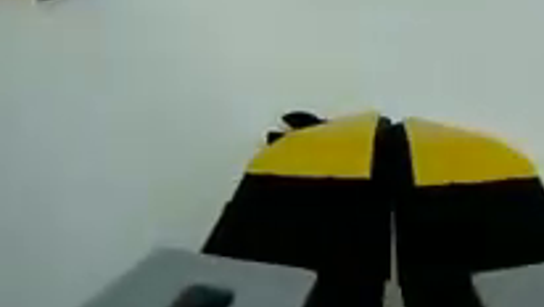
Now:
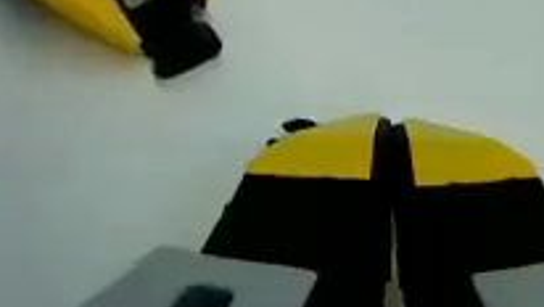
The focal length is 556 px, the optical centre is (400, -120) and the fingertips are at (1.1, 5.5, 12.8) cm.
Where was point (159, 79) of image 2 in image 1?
[40, 0]
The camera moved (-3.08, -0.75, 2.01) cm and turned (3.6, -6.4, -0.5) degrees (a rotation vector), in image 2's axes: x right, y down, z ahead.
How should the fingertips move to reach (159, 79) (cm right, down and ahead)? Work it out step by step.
Match in image 1: (40, 0)
Lens distortion: large, but it has little effect on this depth
With the camera's turn undone = (40, 0) rotated by (-3.6, 6.4, 0.5) degrees = (117, 26)
Shift in y = 26 - 79 = -53 px
Pixels from centre = 26 - (-120) = 146 px
Depth = (focal length * move down - pixels from centre * move ahead) / shift = (556 * (-0.75) - 146 * 2.01) / (-53) = (-417 - 293.46) / (-53) = -710.46 / (-53) = 13.4 cm
Right of the camera ~ -6.6 cm
Down from the camera ~ 5.4 cm
From the fingertips = (right, down, depth) - fingertips = (-6.6, 5.4, 13.4) - (1.1, 5.5, 12.8) = (-7.7, -0.1, 0.6) cm
If I closed now, would that point be between the fingertips? no
